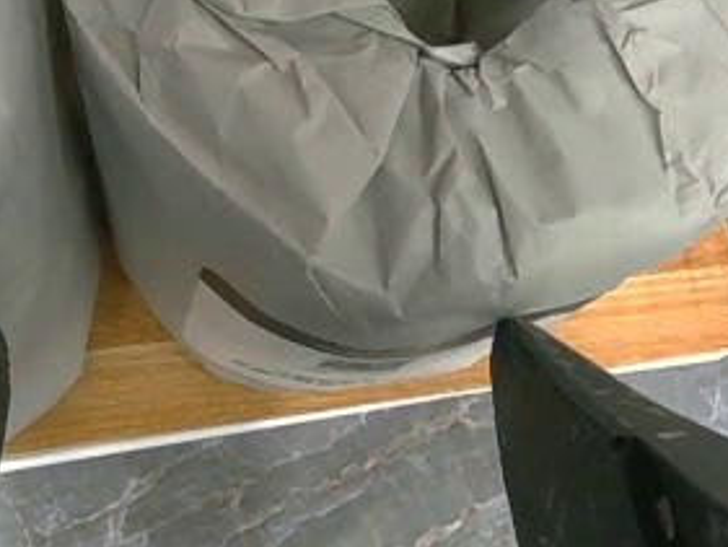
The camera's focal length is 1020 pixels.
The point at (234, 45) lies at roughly 12.0 centimetres from the camera.
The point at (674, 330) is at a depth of 24.7 centimetres.
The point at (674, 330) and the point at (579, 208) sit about 13.0 centimetres from each other.
